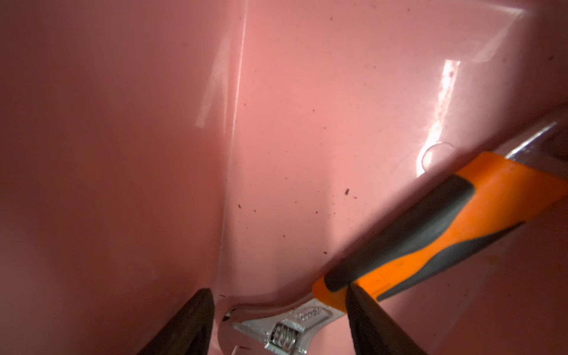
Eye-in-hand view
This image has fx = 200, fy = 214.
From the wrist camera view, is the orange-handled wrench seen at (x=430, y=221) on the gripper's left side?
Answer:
no
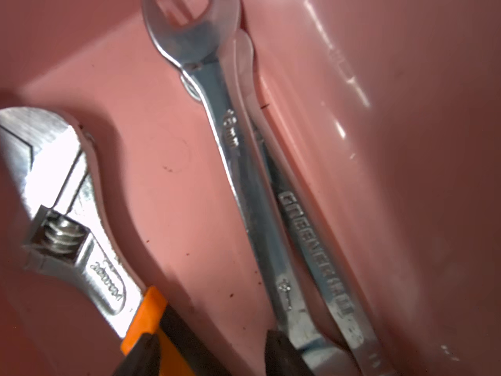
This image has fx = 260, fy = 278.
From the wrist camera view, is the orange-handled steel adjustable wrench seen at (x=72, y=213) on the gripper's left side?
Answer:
yes
